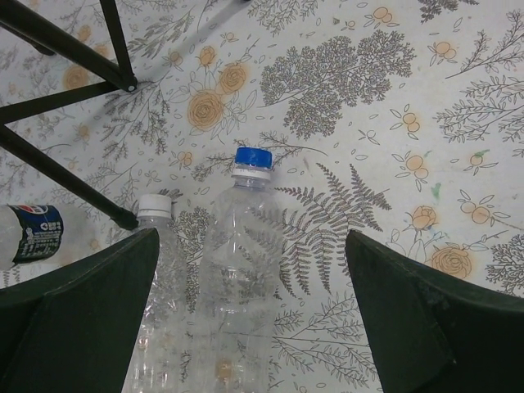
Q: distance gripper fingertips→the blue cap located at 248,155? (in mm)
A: roughly 118 mm
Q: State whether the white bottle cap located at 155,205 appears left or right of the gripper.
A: left
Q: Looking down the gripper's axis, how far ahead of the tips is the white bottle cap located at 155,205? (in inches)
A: roughly 4.1 in
